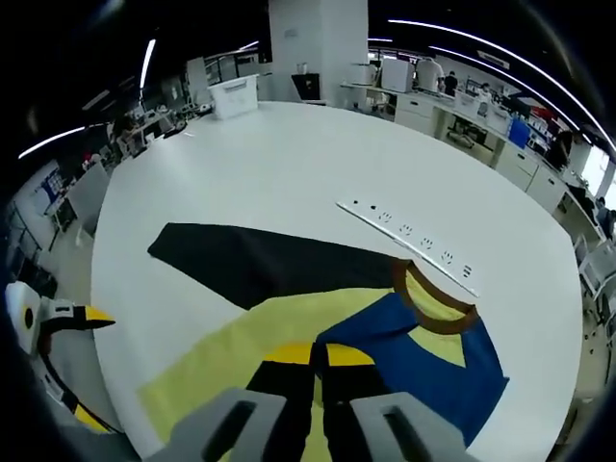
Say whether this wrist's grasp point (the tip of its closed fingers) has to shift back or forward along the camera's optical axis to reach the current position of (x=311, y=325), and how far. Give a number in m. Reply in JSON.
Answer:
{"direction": "forward", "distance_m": 0.097}

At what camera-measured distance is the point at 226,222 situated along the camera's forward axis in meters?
0.343

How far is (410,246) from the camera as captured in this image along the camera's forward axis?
0.973ft

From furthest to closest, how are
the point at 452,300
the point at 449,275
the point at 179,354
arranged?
the point at 449,275
the point at 452,300
the point at 179,354

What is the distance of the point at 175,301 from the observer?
0.805 ft

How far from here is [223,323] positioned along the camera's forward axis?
23.0cm

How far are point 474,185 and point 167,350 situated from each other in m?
0.754

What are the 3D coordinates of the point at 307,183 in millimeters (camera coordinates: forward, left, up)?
(407, 17, 133)

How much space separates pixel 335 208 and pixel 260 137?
0.461m

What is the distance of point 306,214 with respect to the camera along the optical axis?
1.141ft

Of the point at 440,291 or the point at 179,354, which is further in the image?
the point at 440,291

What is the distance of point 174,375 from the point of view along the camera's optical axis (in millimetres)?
177

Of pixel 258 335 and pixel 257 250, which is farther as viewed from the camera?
pixel 257 250

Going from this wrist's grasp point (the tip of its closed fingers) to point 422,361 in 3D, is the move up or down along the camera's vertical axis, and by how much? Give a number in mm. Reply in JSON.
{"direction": "down", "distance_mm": 74}

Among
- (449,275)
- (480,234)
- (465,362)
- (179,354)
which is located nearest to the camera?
(465,362)

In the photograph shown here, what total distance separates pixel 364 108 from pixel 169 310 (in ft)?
9.050

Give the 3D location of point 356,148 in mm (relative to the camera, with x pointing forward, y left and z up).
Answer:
(515, -115, 277)

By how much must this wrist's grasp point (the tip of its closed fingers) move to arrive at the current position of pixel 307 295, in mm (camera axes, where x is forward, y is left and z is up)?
(122, 22, -5)

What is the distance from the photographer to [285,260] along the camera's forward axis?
0.936 ft

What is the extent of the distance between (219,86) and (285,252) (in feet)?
3.314

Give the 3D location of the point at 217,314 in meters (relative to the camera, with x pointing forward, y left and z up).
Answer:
(0.238, 0.131, -0.089)

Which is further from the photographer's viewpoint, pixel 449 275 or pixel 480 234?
pixel 480 234

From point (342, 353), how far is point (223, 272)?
23.5 cm

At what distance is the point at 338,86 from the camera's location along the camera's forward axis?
189.1 centimetres

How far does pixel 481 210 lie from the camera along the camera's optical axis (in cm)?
35.5

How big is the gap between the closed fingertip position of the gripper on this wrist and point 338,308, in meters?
0.113

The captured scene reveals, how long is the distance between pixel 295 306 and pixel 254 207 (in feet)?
0.702
